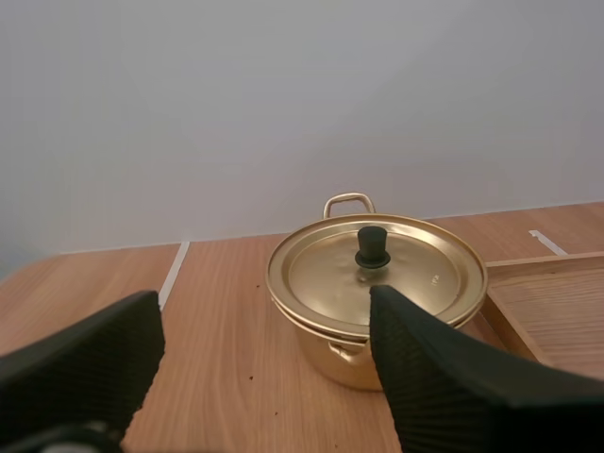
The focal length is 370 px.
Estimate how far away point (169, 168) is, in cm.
45.4
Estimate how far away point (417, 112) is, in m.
0.44
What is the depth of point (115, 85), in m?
0.41
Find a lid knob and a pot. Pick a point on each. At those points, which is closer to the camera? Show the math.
Lid knob: pixel (373, 247), depth ≈ 28.3 cm
Pot: pixel (349, 354), depth ≈ 23.8 cm
Comparison: 23.8 < 28.3
Closer to the camera: pot
